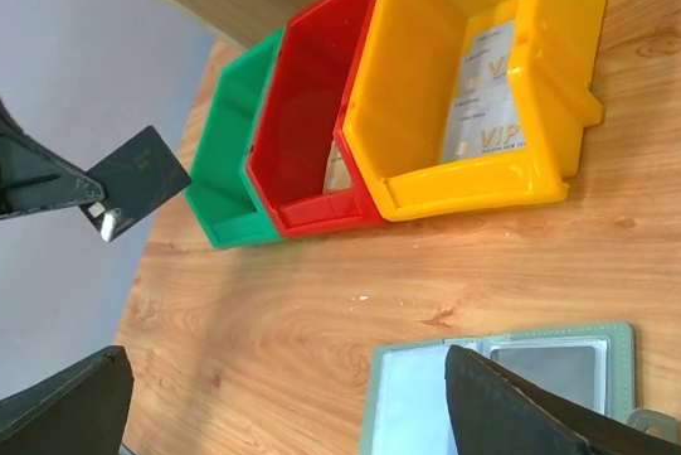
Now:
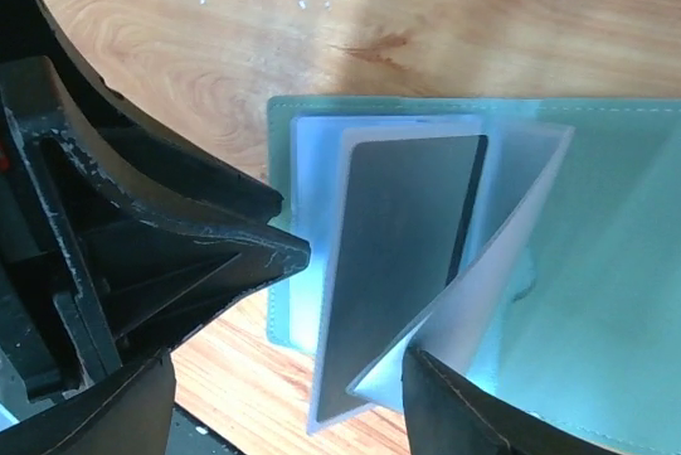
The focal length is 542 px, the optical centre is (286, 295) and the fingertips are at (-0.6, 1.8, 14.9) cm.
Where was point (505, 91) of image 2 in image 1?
[501, 329]
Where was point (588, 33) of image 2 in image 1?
[536, 297]
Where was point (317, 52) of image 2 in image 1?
[408, 325]
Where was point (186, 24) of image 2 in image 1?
[341, 321]
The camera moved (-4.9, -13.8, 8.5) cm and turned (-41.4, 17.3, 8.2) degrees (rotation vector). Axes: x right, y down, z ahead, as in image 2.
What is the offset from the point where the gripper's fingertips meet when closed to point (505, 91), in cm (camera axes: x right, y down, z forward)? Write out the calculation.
Same point in image 1: (501, 329)
Lens distortion: small
Corrected for the turn = (501, 329) rotated by (41.4, -17.3, -8.2) degrees = (323, -140)
Disparity in y = -140 - 91 = -231 px
Pixels from centre = -140 - 295 = -435 px
Depth = (focal length × move down - pixels from centre × move ahead) / disparity = (542 × (-13.8) - (-435) × 8.5) / (-231) = (-7479.6 - (-3697.5)) / (-231) = -3782.1 / (-231) = 16.4 cm
Right of the camera = (x - centre x) × depth / focal length = (505 - 286) × 16.4 / 542 = 6.6 cm
Down from the camera = (y - centre y) × depth / focal length = (91 - 295) × 16.4 / 542 = -6.2 cm
From the fingertips = (right, down, depth) - fingertips = (6.6, -6.2, 16.4) - (-0.6, 1.8, 14.9) = (7.2, -8.0, 1.5) cm
Between the fingers? no
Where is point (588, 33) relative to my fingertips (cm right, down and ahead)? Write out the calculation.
Same point in image 1: (536, 297)
Lens distortion: small
Corrected for the turn = (536, 297) rotated by (41.4, -17.3, -8.2) degrees = (364, -193)
Disparity in y = -193 - 33 = -226 px
Pixels from centre = -193 - 295 = -488 px
Depth = (focal length × move down - pixels from centre × move ahead) / disparity = (542 × (-13.8) - (-488) × 8.5) / (-226) = (-7479.6 - (-4148)) / (-226) = -3331.6 / (-226) = 14.7 cm
Right of the camera = (x - centre x) × depth / focal length = (588 - 286) × 14.7 / 542 = 8.2 cm
Down from the camera = (y - centre y) × depth / focal length = (33 - 295) × 14.7 / 542 = -7.1 cm
From the fingertips = (right, down, depth) - fingertips = (8.2, -7.1, 14.7) - (-0.6, 1.8, 14.9) = (8.8, -8.9, -0.2) cm
Between the fingers? no
